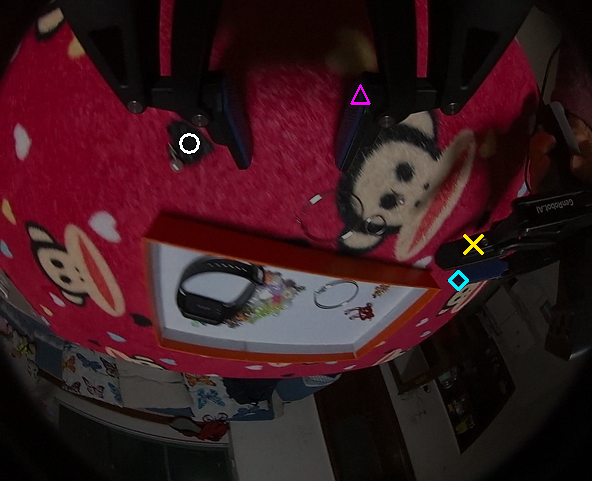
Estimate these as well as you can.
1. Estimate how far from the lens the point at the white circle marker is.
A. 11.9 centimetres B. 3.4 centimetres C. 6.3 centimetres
A
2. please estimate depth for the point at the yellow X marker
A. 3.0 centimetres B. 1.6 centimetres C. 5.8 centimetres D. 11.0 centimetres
D
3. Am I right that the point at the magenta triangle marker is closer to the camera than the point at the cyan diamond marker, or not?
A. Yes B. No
A
